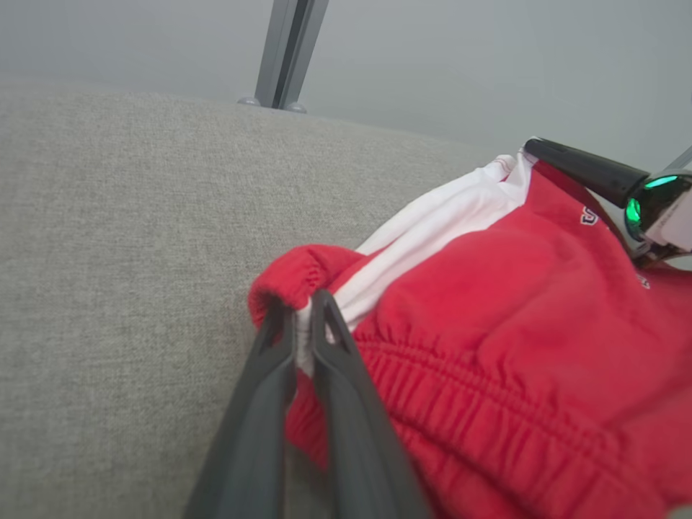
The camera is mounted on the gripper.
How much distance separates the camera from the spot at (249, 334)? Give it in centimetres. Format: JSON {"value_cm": 12.1}
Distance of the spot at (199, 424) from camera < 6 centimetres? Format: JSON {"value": false}
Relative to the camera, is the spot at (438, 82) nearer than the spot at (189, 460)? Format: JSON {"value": false}
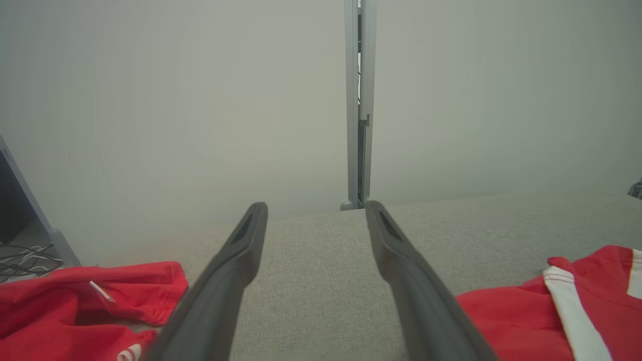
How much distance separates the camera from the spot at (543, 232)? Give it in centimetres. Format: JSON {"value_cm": 36.6}
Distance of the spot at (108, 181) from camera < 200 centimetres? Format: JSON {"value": true}
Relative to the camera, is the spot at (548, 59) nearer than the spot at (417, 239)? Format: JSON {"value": false}
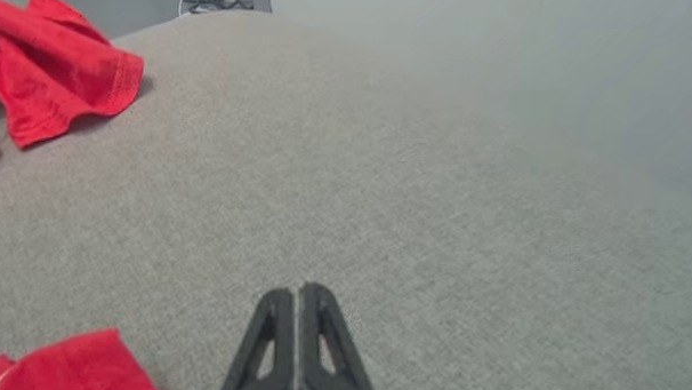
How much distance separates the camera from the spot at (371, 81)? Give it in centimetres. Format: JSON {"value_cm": 38.1}
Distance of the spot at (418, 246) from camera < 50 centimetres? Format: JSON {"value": true}
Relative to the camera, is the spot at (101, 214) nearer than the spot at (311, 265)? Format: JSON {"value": false}
